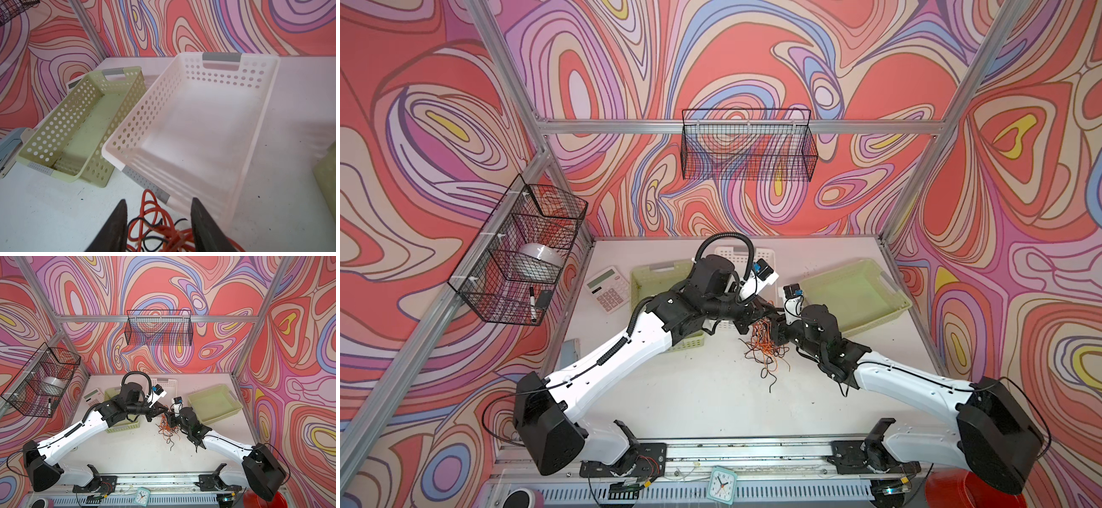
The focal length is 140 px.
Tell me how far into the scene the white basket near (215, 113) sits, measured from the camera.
324 mm

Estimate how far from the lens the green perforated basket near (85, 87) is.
429 mm

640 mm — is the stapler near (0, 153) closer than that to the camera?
yes

